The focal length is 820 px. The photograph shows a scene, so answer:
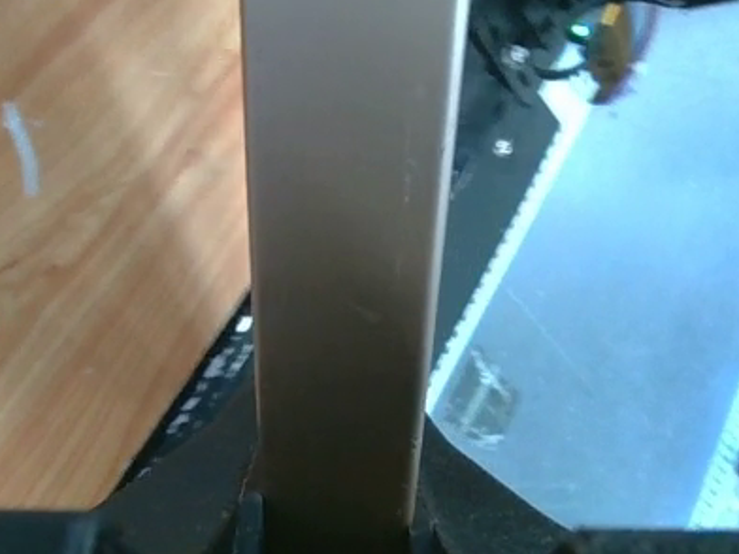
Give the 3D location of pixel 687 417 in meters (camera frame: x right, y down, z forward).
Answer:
(0.252, 0.112, 0.657)

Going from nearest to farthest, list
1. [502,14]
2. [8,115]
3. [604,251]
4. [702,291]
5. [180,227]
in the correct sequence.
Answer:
[8,115], [180,227], [502,14], [604,251], [702,291]

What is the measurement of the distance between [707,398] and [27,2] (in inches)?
23.55

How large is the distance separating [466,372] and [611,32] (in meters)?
0.250

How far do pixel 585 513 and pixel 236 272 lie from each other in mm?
331

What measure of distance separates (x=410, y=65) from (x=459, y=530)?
0.138ft

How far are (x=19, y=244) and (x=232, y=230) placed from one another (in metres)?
0.092

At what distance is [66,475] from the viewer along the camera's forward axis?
30.3 cm

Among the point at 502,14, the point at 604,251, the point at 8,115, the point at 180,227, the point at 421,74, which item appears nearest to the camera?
the point at 421,74

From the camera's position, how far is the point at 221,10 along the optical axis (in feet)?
1.113

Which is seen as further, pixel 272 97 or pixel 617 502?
pixel 617 502

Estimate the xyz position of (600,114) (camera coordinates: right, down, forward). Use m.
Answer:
(0.152, -0.108, 0.544)

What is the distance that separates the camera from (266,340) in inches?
2.98

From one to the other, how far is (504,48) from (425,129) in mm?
417

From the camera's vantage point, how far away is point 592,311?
21.70 inches

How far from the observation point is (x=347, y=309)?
7.4 cm

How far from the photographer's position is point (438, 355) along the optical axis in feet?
1.451

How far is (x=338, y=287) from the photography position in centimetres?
7.3

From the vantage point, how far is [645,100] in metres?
0.585

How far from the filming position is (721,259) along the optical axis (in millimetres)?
686

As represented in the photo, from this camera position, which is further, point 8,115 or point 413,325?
point 8,115

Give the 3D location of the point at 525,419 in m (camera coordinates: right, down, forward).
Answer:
(0.095, 0.087, 0.503)

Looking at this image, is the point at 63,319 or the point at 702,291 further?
the point at 702,291
